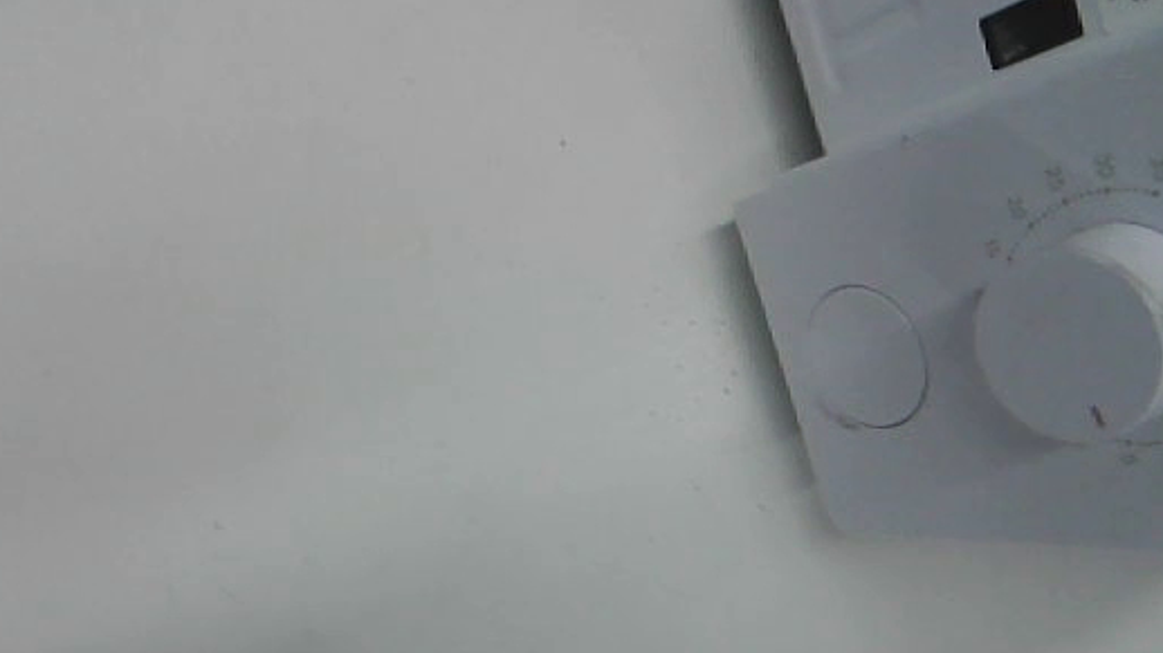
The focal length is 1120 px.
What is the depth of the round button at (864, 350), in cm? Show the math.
True size: about 3.3 cm
Edge pixels: (864, 288), (864, 427)
Size in pixels = 427 - 288 = 139 px
Depth = focal length * true size / size in pixels = 1120 * 3.3 / 139 = 26.6 cm
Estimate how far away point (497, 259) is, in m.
0.265
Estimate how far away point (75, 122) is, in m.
0.224
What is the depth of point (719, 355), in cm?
29.4
